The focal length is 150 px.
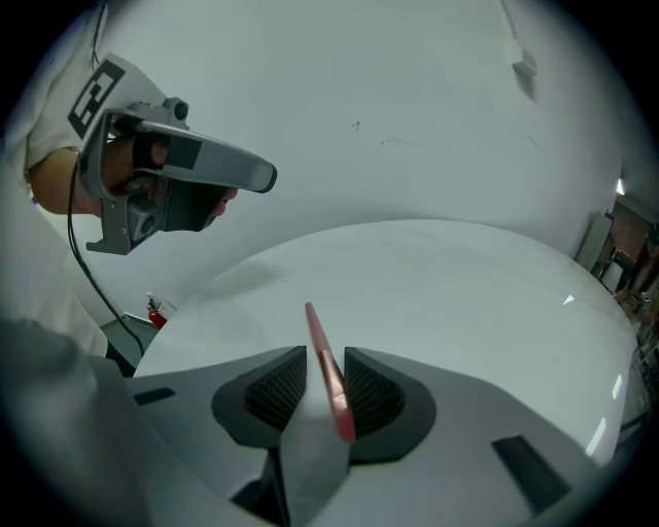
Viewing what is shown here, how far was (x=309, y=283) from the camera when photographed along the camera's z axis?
20.0cm

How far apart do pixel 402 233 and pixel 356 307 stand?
225 mm

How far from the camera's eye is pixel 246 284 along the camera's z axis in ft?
0.677

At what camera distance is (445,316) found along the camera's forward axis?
0.137 metres

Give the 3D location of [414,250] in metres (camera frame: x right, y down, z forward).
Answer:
(0.150, -0.034, 0.245)

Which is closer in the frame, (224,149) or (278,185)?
(224,149)

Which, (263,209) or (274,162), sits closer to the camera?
(274,162)

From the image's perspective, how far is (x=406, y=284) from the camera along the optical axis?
7.17 inches

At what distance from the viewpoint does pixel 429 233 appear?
30.1 centimetres

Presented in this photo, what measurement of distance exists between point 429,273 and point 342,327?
0.148 metres

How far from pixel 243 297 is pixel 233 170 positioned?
0.498ft

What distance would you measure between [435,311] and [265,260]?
255mm

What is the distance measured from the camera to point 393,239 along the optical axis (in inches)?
11.14

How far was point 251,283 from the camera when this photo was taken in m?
0.208

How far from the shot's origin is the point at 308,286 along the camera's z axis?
0.195m

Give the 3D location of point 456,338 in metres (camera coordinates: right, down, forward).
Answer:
(0.123, 0.064, 0.115)

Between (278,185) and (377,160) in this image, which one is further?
(278,185)
